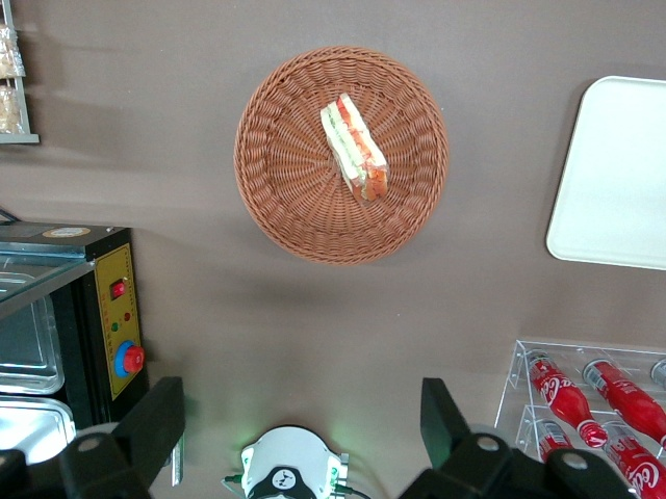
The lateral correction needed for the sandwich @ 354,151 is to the right.
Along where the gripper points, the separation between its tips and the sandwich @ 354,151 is 0.36 meters.
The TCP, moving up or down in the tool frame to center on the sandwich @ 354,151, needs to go 0.12 meters up.
